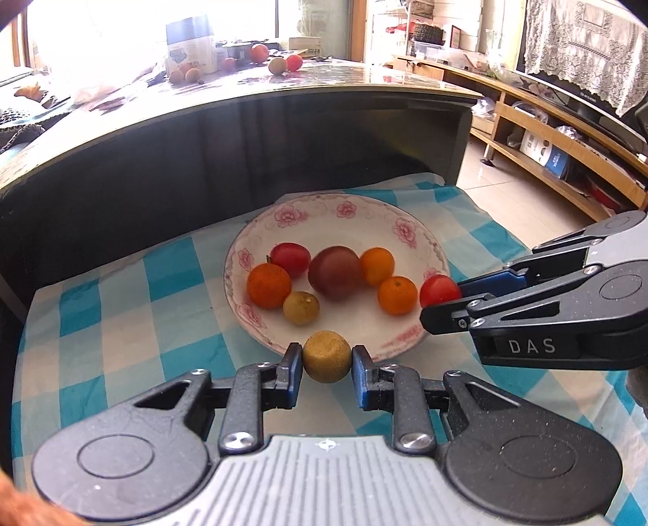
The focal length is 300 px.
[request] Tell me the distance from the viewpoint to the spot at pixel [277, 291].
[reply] About 22.3 centimetres.
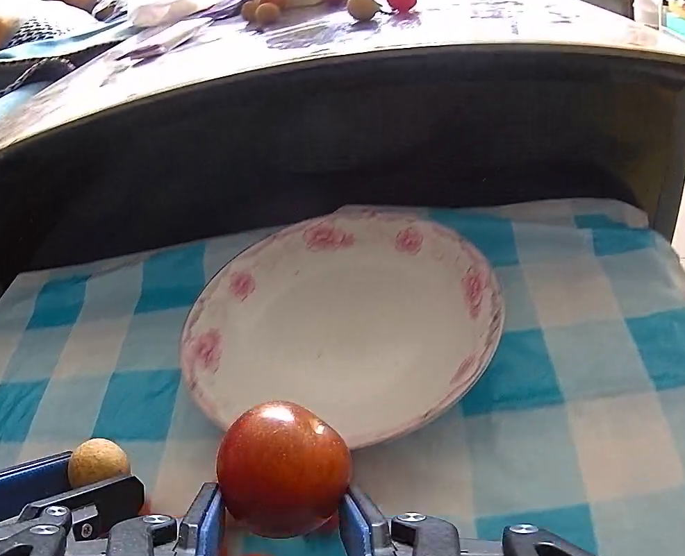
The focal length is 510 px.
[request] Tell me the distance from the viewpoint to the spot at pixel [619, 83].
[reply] About 29.9 centimetres.
